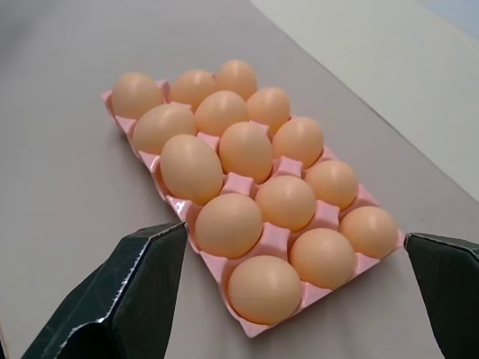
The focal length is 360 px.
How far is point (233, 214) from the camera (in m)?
0.213
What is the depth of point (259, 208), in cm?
22.4
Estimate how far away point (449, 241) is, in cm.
8.5
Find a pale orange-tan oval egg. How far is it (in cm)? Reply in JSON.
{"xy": [191, 169], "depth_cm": 23.0}
